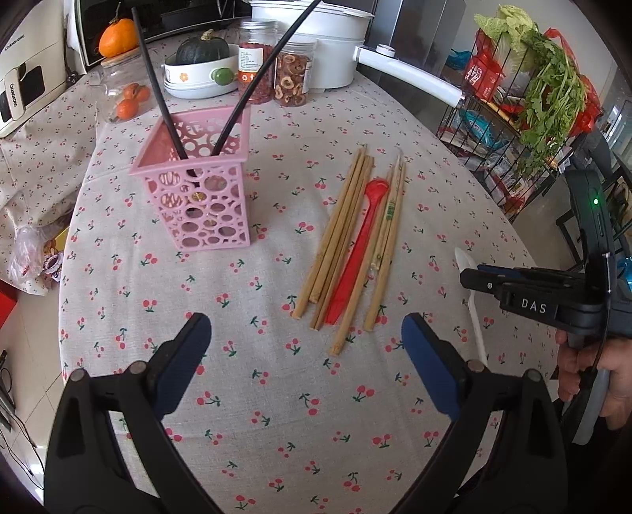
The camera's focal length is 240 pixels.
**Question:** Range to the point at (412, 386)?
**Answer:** about 6.3 inches

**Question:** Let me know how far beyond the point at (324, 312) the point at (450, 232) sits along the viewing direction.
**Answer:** about 2.6 inches

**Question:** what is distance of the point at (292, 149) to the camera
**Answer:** about 11.5 inches

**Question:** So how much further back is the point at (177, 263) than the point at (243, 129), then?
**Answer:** about 2.0 inches

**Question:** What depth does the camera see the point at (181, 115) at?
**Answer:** about 6.0 inches

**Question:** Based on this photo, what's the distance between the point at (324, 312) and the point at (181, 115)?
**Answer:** about 7.7 inches

